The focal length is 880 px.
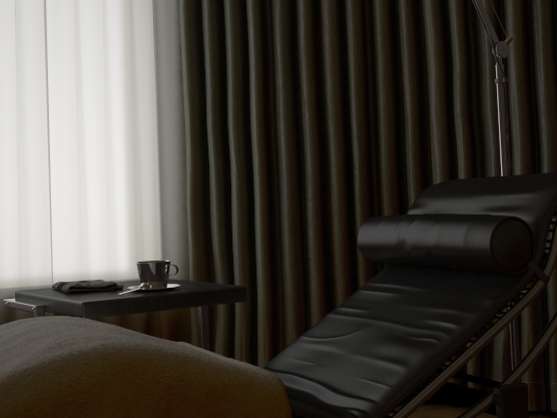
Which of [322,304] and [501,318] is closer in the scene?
[501,318]

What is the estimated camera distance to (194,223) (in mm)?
3464

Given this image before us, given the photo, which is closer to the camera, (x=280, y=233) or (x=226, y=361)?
(x=226, y=361)

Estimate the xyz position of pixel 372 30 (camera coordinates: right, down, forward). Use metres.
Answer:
(0.35, -0.67, 3.31)

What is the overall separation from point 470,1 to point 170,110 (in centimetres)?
124

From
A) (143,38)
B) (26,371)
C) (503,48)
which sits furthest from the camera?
(143,38)

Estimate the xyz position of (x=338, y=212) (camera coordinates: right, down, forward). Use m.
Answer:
(0.22, 0.01, 3.28)

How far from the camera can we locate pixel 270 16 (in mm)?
3405

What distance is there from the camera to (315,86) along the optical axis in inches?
130

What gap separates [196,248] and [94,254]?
0.39 m

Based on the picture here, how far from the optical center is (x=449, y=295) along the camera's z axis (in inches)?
82.6

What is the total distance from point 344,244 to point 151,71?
1042 mm

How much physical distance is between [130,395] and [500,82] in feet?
5.19

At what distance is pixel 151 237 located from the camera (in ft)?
11.6

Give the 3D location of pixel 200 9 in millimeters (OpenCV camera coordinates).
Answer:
(-311, -798, 3499)

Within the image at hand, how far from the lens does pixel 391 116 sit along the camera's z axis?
3255 mm

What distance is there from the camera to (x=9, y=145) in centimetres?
328

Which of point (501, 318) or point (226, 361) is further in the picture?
point (501, 318)

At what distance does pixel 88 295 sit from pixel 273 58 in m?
1.33

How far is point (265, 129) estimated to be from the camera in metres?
3.36

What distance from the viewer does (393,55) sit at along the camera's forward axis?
129 inches

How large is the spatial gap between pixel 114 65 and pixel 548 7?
1.64 m

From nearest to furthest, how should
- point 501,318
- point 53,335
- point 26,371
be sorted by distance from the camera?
1. point 26,371
2. point 53,335
3. point 501,318
